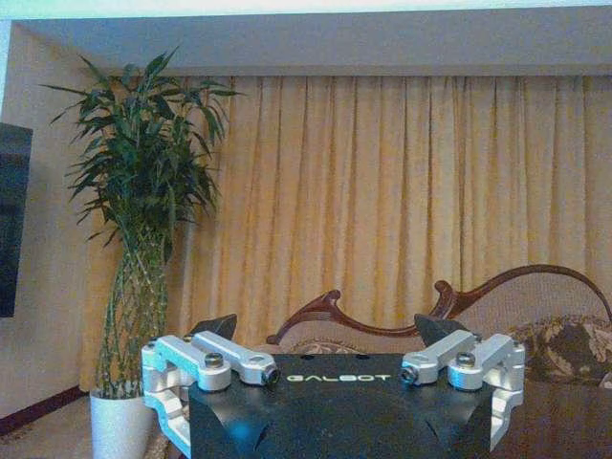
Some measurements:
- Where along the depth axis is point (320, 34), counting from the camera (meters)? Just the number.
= 2.045
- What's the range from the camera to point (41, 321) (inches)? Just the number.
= 91.5
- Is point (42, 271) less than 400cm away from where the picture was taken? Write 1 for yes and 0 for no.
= 1
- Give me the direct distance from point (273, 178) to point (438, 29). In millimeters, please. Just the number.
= 1325
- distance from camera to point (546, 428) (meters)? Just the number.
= 0.533
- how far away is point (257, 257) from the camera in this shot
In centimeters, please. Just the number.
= 259.7
